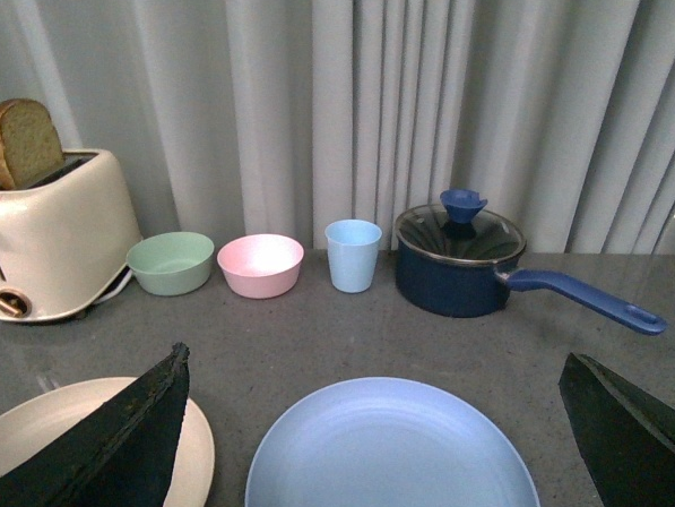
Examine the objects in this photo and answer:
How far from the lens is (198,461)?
361 mm

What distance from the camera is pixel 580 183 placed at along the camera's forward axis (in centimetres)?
67.7

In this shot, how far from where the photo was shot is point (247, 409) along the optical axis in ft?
1.441

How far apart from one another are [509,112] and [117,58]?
0.541 metres

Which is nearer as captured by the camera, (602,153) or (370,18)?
(370,18)

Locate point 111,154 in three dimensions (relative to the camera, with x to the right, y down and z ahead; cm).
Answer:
(-31.6, -13.8, 62.6)

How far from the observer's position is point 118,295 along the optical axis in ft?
1.975

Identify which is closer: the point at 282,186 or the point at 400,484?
the point at 400,484

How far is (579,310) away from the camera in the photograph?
0.590 metres

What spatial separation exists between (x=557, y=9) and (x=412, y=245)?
13.89 inches

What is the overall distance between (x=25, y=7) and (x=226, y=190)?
329mm

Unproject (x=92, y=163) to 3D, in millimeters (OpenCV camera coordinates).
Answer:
(-322, -118, 588)

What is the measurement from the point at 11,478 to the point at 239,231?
2.274 feet

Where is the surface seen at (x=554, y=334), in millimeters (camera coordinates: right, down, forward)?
(266, 99, 549)

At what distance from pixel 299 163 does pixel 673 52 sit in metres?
0.510

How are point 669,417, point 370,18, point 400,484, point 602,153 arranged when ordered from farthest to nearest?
1. point 602,153
2. point 370,18
3. point 400,484
4. point 669,417

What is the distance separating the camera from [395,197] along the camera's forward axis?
68.8cm

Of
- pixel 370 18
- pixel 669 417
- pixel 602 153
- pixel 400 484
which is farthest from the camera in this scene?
pixel 602 153

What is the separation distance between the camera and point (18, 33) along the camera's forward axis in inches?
23.14

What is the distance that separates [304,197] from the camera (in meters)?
0.712

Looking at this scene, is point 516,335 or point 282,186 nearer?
point 516,335

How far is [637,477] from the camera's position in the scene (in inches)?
3.07

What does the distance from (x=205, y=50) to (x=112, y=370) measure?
424 mm
